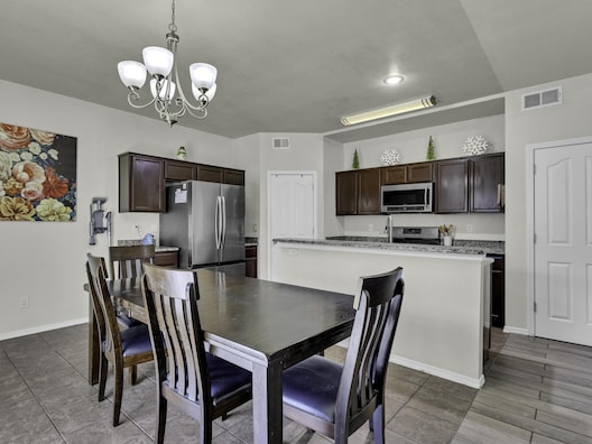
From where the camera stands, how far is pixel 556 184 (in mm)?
3516

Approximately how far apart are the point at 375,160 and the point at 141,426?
4.96 metres

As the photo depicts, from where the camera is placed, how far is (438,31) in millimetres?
2584

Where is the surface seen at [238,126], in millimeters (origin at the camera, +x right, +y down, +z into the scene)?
(-915, -1500, 4990)

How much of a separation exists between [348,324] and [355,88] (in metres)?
2.92

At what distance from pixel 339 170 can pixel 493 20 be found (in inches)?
138

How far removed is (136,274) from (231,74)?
217cm

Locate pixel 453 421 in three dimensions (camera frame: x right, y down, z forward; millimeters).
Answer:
(970, 1233, 2050)

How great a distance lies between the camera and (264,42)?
267cm

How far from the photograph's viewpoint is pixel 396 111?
416cm

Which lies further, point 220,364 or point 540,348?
point 540,348

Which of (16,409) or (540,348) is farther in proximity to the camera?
(540,348)

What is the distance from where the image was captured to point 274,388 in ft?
3.85

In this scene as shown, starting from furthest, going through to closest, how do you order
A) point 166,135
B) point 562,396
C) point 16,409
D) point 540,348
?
point 166,135 > point 540,348 > point 562,396 > point 16,409

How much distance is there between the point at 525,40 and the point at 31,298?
17.7 feet

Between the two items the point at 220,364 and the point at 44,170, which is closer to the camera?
the point at 220,364

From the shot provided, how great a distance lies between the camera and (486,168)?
434 cm

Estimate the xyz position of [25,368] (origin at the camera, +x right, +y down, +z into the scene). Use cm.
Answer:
(-227, 122, 257)

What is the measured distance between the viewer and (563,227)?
3480 mm

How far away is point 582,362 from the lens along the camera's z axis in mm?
2961

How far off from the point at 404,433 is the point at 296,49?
9.68ft

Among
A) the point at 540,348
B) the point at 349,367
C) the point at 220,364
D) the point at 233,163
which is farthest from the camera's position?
the point at 233,163

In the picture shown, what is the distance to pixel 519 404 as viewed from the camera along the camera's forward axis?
2.26 metres
